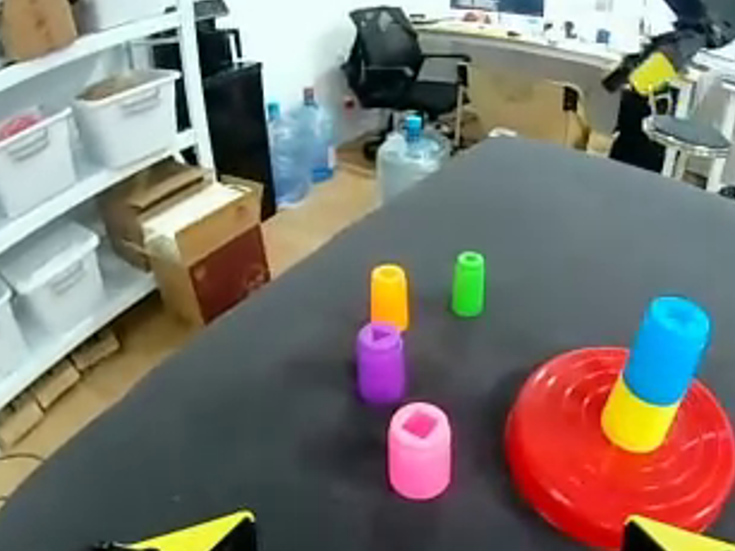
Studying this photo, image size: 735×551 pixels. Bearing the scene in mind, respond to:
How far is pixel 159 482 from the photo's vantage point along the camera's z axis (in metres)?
0.325

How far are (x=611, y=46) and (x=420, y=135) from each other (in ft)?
4.130

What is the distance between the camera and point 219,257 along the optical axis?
1.501 meters

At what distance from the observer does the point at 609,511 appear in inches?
9.88

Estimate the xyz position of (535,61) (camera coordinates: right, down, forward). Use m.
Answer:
(0.945, -1.324, 2.739)

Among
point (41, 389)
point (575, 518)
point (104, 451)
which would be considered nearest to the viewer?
point (575, 518)

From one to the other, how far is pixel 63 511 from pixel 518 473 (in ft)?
1.114

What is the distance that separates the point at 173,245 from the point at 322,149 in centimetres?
124.2

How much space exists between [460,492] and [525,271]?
28.4cm

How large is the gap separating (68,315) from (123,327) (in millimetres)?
294

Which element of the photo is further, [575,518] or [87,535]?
[87,535]

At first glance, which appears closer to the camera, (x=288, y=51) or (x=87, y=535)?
(x=87, y=535)

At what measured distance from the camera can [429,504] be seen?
0.298 metres

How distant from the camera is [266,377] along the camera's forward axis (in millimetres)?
411

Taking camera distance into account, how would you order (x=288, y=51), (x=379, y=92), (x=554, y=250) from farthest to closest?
1. (x=379, y=92)
2. (x=288, y=51)
3. (x=554, y=250)

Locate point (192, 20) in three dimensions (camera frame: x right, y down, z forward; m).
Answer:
(-0.564, -0.786, 1.351)

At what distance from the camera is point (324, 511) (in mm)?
300

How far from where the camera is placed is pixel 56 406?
4.501 ft

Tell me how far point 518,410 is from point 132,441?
300mm

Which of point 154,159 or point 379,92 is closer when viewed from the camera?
point 154,159

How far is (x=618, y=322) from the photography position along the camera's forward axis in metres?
0.438

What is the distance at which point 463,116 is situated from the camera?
8.510ft

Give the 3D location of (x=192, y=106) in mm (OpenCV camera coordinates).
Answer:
(-569, -540, 1483)
